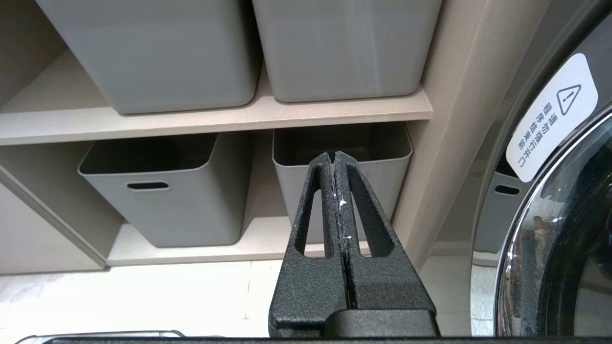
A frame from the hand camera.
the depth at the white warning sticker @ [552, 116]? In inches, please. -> The depth is 8.7 inches.
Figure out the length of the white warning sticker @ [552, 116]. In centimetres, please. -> Roughly 9.1 centimetres at its longest.
